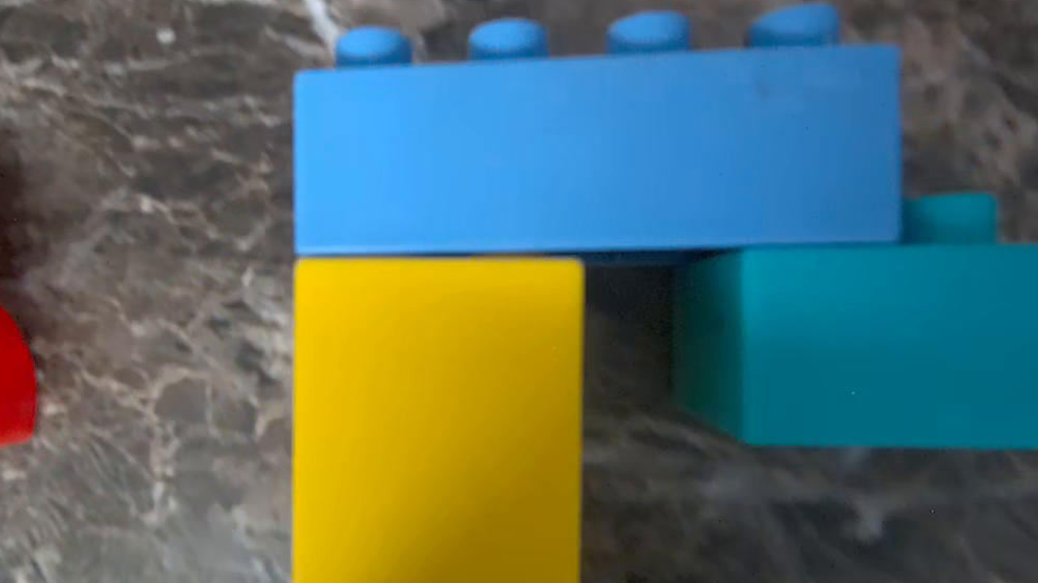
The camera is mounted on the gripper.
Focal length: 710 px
A ruler laid along the long blue studded plastic brick at (660, 144) would read about 64 millimetres.
From where the picture was taken, the long blue studded plastic brick at (660, 144) is about 74 millimetres away.
The distance from the camera to the blue lego brick at (933, 344) is 71 millimetres.
